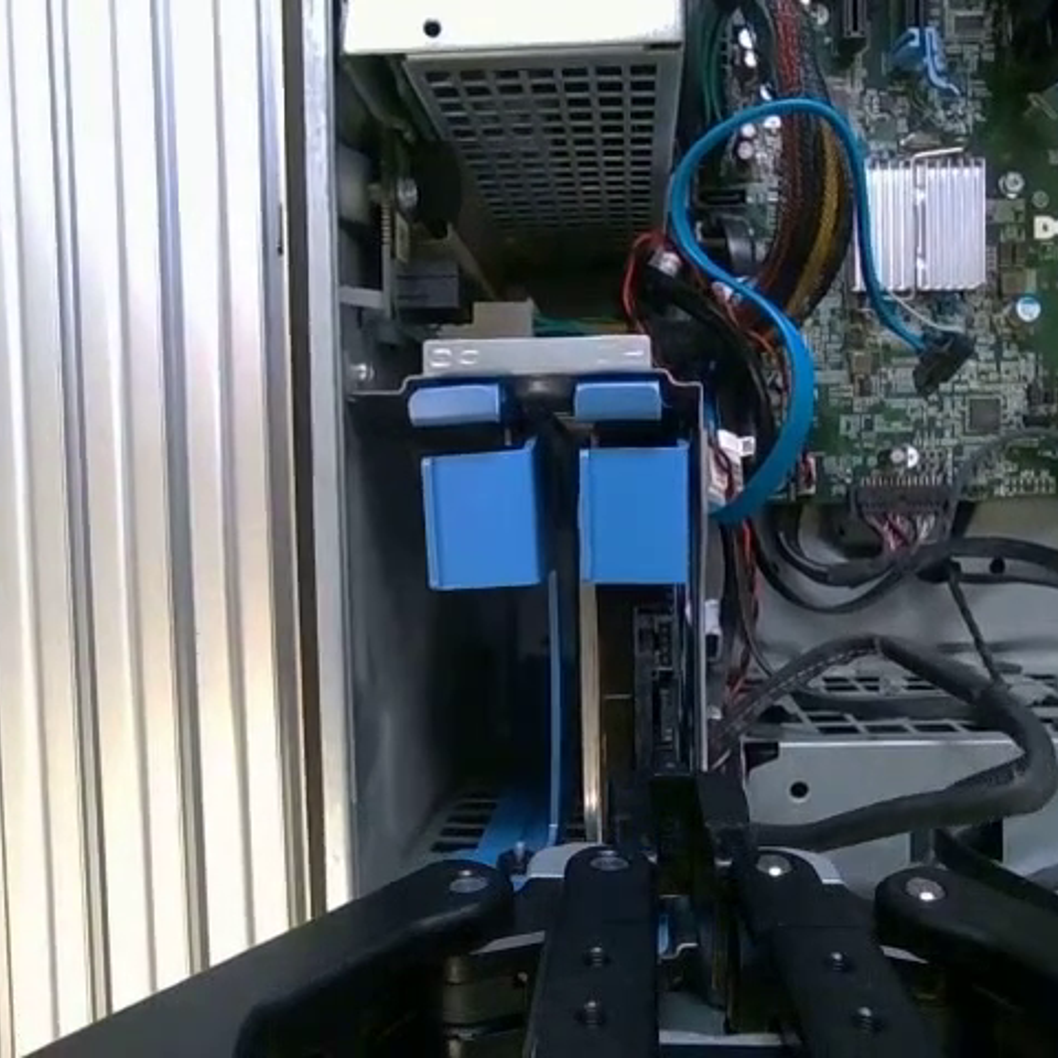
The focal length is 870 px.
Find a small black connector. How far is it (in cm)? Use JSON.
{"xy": [946, 351], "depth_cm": 29.1}
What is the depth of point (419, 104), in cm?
17.5
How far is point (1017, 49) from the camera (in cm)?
26.8
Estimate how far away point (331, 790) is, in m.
0.162
